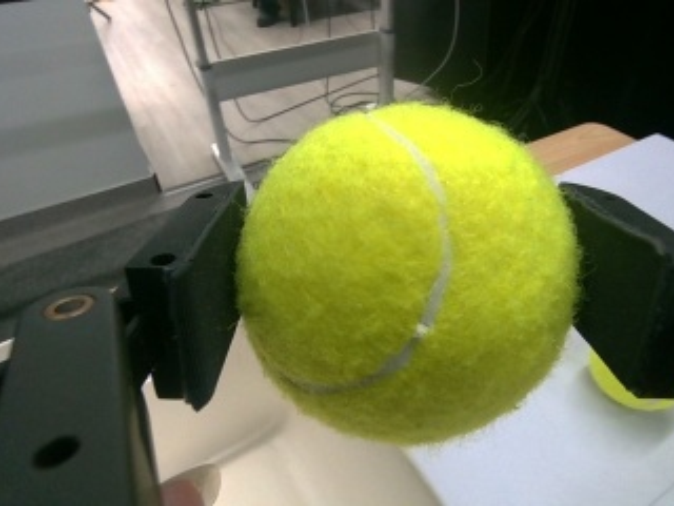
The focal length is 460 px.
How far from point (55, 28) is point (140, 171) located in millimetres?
500

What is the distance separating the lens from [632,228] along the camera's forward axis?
0.082m

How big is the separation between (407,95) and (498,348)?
7.759ft

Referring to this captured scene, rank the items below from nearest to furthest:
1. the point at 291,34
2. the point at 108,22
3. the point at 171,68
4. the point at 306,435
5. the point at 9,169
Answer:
the point at 306,435, the point at 9,169, the point at 171,68, the point at 291,34, the point at 108,22

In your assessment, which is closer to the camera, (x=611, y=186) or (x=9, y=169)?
(x=611, y=186)

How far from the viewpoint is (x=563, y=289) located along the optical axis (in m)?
0.085

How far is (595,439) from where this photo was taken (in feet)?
0.987

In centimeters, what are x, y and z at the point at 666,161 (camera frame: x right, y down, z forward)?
(42.9, -11.9, 56.1)

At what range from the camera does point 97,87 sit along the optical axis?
1.510m

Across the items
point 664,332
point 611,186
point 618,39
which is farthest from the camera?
point 618,39

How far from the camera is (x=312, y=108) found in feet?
7.527

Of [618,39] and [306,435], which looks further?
[618,39]

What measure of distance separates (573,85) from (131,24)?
3.337m

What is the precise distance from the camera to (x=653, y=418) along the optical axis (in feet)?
1.016

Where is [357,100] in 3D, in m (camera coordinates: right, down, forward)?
(0.106, -0.786, 2.341)

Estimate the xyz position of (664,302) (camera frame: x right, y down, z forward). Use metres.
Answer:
(0.056, 0.009, 0.074)

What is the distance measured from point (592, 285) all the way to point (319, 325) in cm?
5.9

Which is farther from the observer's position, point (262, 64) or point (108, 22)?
point (108, 22)

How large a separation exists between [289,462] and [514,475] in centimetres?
14.7

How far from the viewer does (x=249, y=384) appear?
0.296 m

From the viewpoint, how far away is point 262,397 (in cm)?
30.7

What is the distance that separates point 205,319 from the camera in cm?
8.5

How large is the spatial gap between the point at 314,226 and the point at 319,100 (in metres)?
2.410
